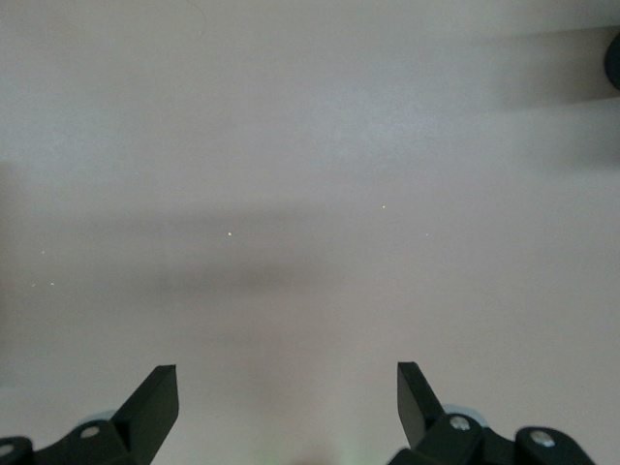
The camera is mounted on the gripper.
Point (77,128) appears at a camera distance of 22.5 in.
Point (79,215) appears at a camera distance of 23.5 in.
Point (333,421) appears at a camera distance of 25.6 in.
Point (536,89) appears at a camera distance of 21.2 in.
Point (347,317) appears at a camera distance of 24.2 in.
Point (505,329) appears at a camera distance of 24.0 in.
